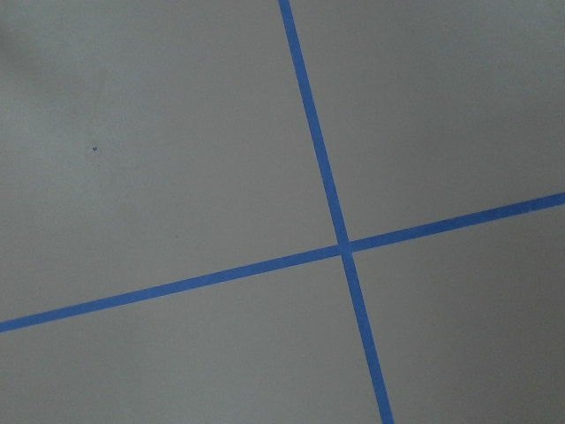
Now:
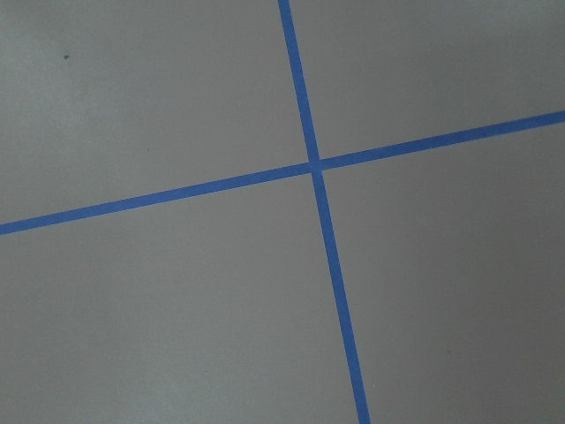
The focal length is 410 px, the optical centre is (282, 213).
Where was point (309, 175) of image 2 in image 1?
[339, 257]
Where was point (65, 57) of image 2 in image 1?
[94, 149]
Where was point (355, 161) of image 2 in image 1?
[385, 241]
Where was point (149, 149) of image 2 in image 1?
[177, 236]
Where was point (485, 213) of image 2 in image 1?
[525, 291]
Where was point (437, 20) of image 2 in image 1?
[459, 98]
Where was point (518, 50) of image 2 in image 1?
[545, 124]
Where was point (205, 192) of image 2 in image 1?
[234, 277]
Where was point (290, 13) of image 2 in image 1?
[311, 98]
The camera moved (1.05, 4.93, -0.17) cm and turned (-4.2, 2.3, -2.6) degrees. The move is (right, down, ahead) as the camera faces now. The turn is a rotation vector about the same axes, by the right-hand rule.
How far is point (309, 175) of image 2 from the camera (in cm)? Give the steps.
Same point in image 1: (339, 257)
Lens distortion: small
With the camera's turn undone = (339, 257) rotated by (4.2, -2.3, 2.6) degrees = (321, 229)
Disparity in y = 229 - 175 = 54 px
Pixels from centre = 229 - 213 = 16 px
Depth = (focal length × move down - pixels from centre × move ahead) / disparity = (410 × 4.93 - 16 × (-0.17)) / 54 = (2021.3 - (-2.72)) / 54 = 2024.02 / 54 = 37.5 cm
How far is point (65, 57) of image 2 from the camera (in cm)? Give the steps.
Same point in image 1: (94, 149)
Lens distortion: small
With the camera's turn undone = (94, 149) rotated by (4.2, -2.3, 2.6) degrees = (75, 107)
Disparity in y = 107 - 57 = 50 px
Pixels from centre = 107 - 213 = -106 px
Depth = (focal length × move down - pixels from centre × move ahead) / disparity = (410 × 4.93 - (-106) × (-0.17)) / 50 = (2021.3 - 18.02) / 50 = 2003.28 / 50 = 40.1 cm
